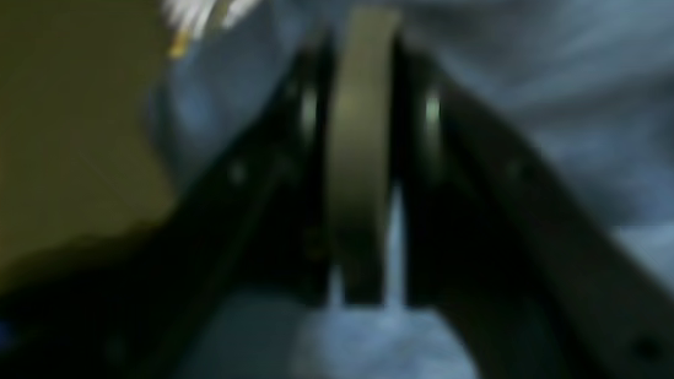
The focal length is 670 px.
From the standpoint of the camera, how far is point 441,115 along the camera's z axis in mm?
90

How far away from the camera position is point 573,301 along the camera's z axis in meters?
0.062

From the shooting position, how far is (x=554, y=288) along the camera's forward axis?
0.064 metres

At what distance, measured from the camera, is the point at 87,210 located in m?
0.976

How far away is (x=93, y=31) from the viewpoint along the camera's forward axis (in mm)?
971

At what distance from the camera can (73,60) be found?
974 mm

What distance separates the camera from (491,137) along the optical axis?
8.5cm

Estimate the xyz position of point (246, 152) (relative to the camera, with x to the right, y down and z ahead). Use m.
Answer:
(-0.011, -0.005, 0.087)

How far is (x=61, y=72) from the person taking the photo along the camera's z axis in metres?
0.976

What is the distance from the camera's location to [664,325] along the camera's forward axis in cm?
5.9
